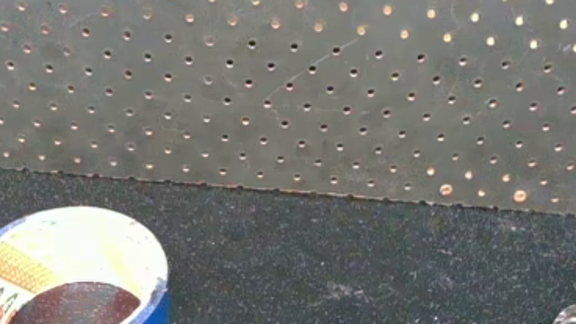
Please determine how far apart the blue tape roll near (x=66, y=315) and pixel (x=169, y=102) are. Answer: Approx. 152 mm
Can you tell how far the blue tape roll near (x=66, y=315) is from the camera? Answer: Approx. 253 mm
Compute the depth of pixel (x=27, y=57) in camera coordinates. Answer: Approx. 322 mm
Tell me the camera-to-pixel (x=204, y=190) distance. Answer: Approx. 363 mm
